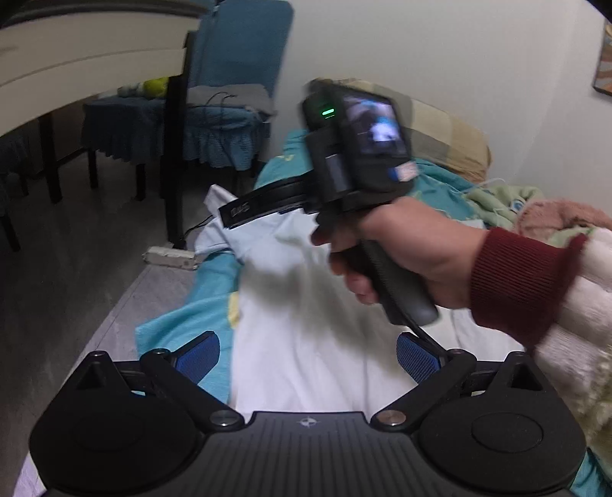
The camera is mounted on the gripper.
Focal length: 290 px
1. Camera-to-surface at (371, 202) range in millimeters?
Roughly 198 mm.
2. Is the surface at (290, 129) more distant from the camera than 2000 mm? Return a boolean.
False
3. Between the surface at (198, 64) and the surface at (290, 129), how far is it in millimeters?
I'd say 584 mm.
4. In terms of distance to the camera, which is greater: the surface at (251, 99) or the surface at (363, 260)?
The surface at (251, 99) is the farther one.
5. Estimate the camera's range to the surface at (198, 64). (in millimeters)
About 1035 mm from the camera.
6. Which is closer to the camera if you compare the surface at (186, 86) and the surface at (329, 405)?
The surface at (329, 405) is closest.
